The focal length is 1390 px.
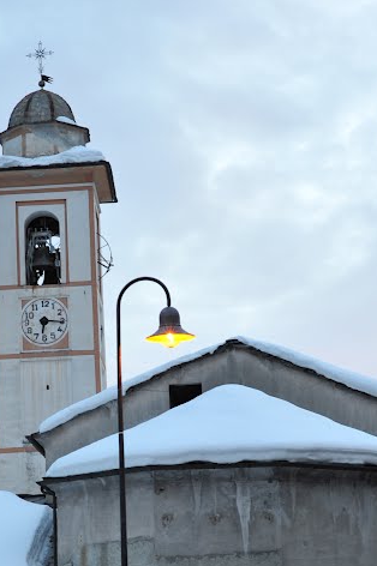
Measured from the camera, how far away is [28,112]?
53645mm

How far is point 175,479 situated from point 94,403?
711cm

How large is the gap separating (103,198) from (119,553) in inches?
1035

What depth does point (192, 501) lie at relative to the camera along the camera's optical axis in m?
27.9

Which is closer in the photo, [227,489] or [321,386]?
[227,489]

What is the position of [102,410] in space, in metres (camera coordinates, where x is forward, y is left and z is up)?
(34.76, 2.15, -3.20)

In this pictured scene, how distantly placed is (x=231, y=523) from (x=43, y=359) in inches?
900

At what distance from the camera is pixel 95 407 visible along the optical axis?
34.7 meters

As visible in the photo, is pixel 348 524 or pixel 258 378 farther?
pixel 258 378

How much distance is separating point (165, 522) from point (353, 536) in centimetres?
393

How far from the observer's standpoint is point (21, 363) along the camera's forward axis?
163 ft

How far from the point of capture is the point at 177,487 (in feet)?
91.9

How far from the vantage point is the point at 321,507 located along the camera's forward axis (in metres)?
28.3

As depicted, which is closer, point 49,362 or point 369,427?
point 369,427

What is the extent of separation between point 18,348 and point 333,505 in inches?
913

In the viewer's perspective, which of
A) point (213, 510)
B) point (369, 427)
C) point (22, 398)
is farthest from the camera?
point (22, 398)

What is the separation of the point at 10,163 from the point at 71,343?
7.19 meters

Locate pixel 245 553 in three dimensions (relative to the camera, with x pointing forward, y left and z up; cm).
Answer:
(2739, -114, -536)

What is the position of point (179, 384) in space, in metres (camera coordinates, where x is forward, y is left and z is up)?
(34.15, 0.22, -2.49)

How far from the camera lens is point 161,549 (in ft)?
90.7

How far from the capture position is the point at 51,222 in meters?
51.5

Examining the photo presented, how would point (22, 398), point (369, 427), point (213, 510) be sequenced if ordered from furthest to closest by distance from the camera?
point (22, 398) > point (369, 427) > point (213, 510)

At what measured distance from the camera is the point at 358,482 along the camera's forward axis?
28953 millimetres
